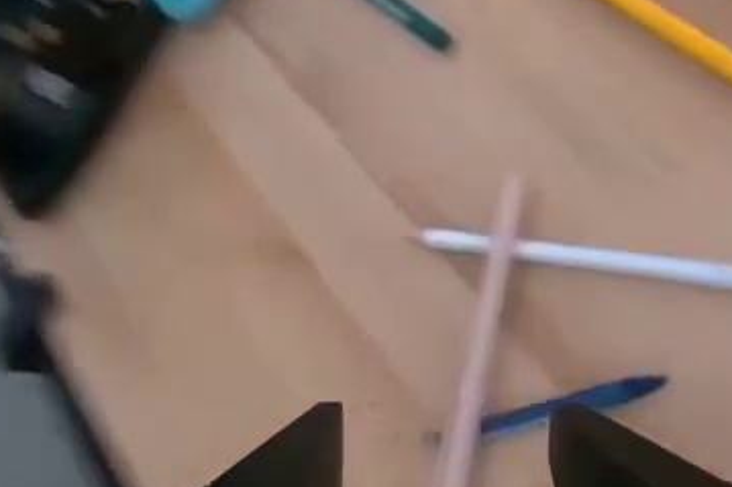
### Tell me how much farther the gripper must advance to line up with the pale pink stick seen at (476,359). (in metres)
0.132m

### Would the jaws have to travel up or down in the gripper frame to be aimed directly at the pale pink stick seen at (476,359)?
down

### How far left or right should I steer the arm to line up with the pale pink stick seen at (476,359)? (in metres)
right 0.020m

